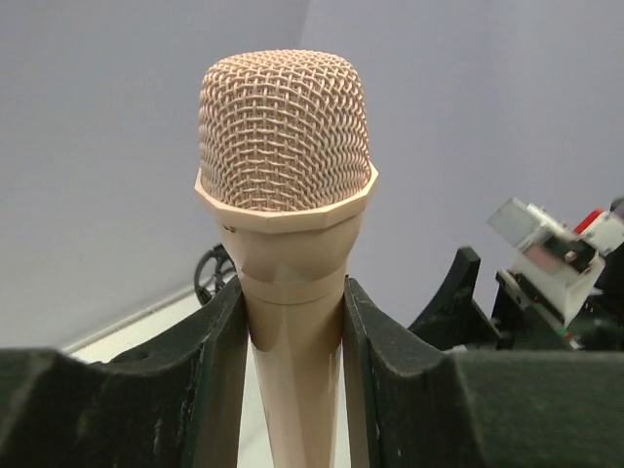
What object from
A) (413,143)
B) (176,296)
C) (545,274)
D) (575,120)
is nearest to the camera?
(545,274)

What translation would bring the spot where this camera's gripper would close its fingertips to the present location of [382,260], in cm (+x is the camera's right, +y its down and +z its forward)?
(14.9, 2.8, 65.1)

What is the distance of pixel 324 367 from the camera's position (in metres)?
0.131

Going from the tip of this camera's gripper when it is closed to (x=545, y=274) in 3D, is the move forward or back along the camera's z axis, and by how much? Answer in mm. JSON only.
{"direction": "forward", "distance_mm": 96}

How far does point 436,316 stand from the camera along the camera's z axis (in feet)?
1.053

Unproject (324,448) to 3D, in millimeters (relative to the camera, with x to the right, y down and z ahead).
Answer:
(4, 89, 161)

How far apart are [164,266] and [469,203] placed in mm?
600

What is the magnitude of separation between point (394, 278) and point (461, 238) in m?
0.165

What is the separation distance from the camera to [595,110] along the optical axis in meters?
0.540

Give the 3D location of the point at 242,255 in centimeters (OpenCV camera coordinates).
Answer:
(-1.9, 0.5, 10.1)

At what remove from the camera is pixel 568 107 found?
554 millimetres

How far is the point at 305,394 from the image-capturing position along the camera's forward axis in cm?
13.5

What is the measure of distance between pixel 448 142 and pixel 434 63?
0.132m

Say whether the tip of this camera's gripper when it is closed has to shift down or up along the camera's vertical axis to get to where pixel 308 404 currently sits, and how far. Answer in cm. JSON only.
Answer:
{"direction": "down", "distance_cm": 4.1}

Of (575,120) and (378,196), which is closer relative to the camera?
(575,120)

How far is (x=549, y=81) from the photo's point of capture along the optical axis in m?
0.555

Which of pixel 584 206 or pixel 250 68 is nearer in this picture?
pixel 250 68

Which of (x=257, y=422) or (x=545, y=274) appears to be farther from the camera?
(x=257, y=422)

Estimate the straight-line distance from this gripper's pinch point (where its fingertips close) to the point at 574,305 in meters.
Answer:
0.202

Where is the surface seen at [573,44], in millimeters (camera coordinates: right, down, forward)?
(361, -270, 525)

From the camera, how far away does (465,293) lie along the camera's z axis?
315 mm

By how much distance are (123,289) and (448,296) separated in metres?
0.616

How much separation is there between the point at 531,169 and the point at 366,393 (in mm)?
638

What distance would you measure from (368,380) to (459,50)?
65.7cm

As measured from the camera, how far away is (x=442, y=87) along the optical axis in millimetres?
634

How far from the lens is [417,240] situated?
745 millimetres

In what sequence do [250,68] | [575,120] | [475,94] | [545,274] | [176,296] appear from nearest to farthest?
[250,68] → [545,274] → [575,120] → [475,94] → [176,296]
